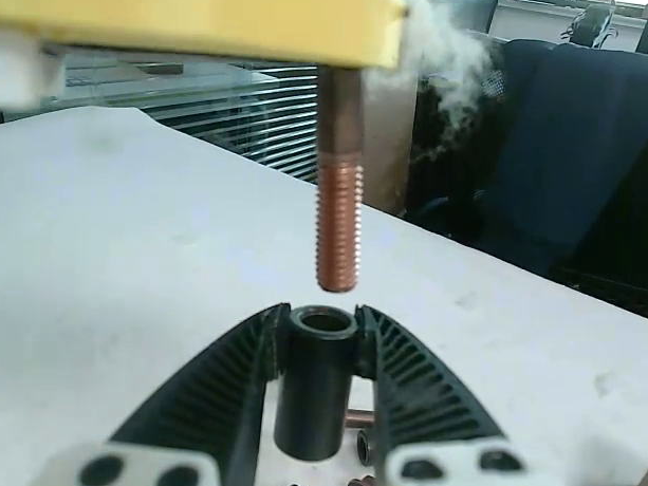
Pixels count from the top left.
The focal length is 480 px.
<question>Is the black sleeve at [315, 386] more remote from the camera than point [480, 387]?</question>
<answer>No</answer>
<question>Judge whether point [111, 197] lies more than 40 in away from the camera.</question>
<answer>No</answer>
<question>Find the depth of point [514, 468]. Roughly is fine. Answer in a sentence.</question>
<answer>The estimated depth of point [514, 468] from the camera is 7 cm.</answer>
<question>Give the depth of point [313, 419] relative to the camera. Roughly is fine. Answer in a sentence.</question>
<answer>From where the picture was taken, point [313, 419] is about 12 cm away.</answer>
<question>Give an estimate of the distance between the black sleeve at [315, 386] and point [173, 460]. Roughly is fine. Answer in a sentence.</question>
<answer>Measured point to point, the black sleeve at [315, 386] and point [173, 460] are 5 cm apart.</answer>
